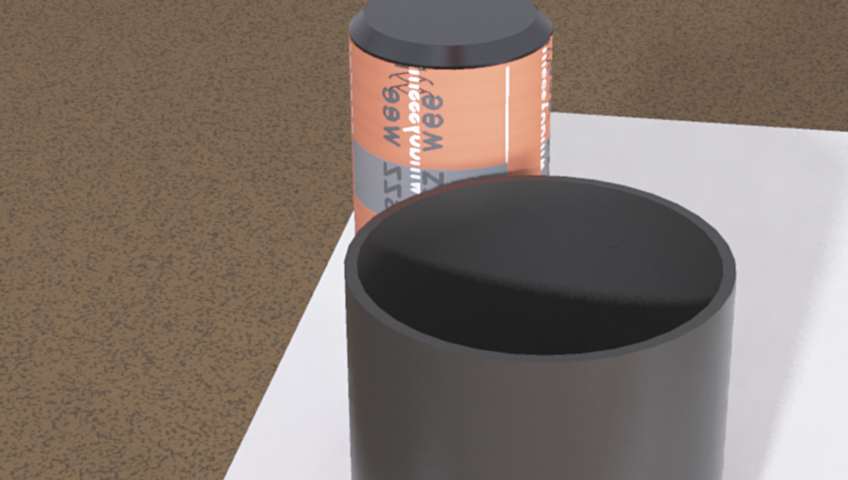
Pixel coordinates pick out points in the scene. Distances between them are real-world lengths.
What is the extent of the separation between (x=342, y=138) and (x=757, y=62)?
35.5cm

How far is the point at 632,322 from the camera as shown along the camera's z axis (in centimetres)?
51.5

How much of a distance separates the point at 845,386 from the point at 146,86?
1.054m

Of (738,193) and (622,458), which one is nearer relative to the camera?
(622,458)

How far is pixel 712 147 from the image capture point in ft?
2.508

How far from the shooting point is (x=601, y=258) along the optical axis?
1.681 feet

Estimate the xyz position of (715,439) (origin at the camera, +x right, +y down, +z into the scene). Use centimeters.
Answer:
(6.7, 4.6, 46.8)

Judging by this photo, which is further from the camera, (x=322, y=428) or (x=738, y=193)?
(x=738, y=193)

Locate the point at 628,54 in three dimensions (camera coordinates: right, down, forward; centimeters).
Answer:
(16.6, -15.0, 164.3)

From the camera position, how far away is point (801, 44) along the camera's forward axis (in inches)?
65.25

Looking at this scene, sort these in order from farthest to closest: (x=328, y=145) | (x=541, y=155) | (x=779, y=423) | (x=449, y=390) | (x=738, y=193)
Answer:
(x=328, y=145) > (x=738, y=193) > (x=779, y=423) > (x=541, y=155) > (x=449, y=390)

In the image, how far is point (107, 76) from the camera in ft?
5.298

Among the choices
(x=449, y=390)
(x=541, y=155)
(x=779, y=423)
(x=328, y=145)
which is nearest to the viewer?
(x=449, y=390)

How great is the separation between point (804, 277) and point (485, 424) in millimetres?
263

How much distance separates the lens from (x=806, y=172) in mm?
745

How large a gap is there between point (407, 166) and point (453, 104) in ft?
0.072

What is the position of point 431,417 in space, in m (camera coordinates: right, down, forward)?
(0.002, 0.039, 0.445)

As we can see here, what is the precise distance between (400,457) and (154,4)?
4.396 feet

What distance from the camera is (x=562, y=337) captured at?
52.7 centimetres

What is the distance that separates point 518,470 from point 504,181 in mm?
91

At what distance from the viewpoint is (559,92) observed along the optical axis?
1.577 m

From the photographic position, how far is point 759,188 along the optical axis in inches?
28.87
